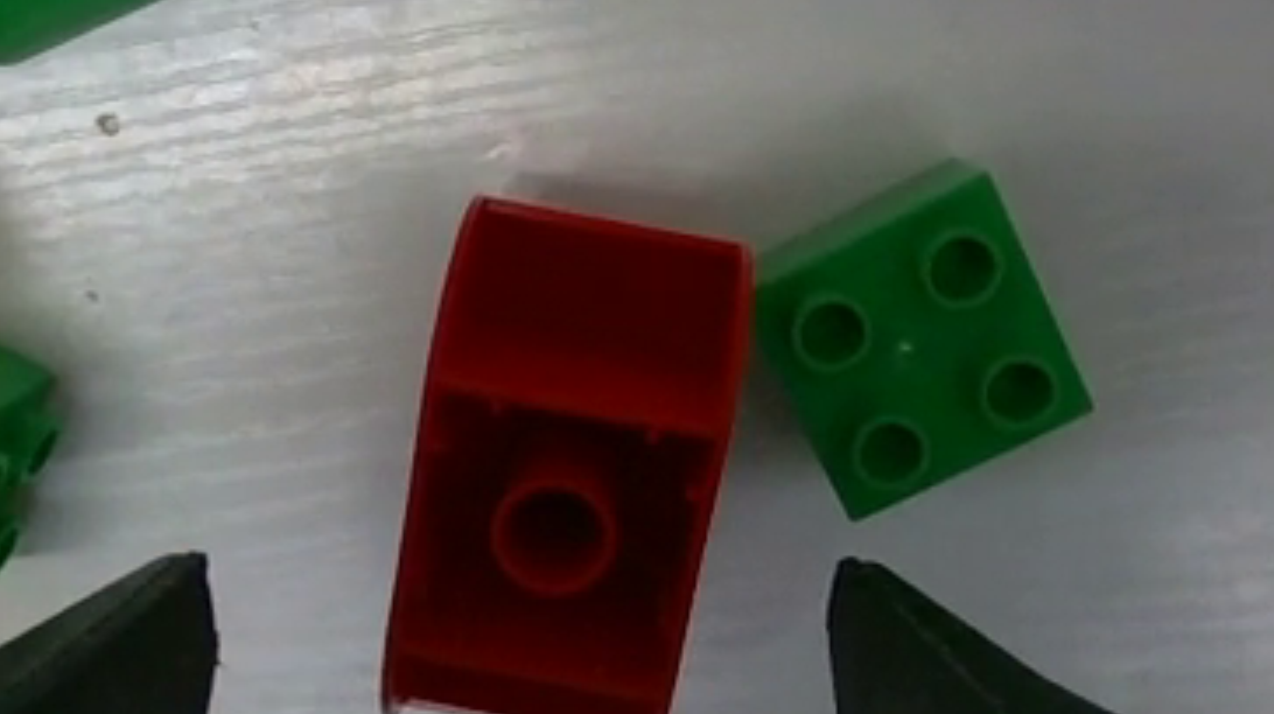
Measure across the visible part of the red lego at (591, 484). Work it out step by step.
True size ≈ 3.1 cm
Edges: (415, 451), (711, 508)
Size in pixels = sqrt((711 - 415)^2 + (508 - 451)^2) = 301 px
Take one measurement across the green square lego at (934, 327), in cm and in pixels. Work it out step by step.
True size ≈ 3.0 cm
Edges: (792, 399), (1033, 278)
Size in pixels = sqrt((1033 - 792)^2 + (399 - 278)^2) = 270 px
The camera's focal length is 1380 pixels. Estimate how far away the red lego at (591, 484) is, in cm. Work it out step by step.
Depth = focal length * true size / size in pixels = 1380 * 3.1 / 301 = 14.2 cm
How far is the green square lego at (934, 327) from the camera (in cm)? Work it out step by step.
Depth = focal length * true size / size in pixels = 1380 * 3.0 / 270 = 15.3 cm
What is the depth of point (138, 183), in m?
0.178
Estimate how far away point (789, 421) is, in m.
0.182
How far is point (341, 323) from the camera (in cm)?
18.2
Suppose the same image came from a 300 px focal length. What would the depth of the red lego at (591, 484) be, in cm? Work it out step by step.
Depth = focal length * true size / size in pixels = 300 * 3.1 / 301 = 3.1 cm
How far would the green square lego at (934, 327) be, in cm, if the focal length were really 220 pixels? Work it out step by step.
Depth = focal length * true size / size in pixels = 220 * 3.0 / 270 = 2.4 cm
